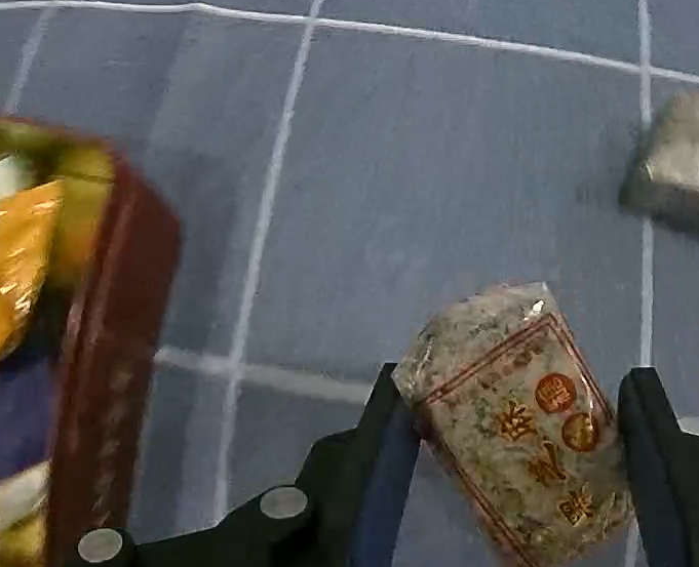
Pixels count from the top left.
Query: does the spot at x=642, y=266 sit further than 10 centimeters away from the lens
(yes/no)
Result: Yes.
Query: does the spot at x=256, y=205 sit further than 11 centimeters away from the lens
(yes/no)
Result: Yes.
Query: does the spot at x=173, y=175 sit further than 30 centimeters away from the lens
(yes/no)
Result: No.
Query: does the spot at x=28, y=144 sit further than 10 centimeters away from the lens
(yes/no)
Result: Yes.
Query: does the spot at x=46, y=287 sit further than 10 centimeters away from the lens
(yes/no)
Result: Yes.
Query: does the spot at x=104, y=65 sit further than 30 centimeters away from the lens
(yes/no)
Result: No.
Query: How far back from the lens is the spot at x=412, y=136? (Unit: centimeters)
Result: 20.6 centimeters.
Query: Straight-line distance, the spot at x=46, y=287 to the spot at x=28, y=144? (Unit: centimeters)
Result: 4.6 centimeters.
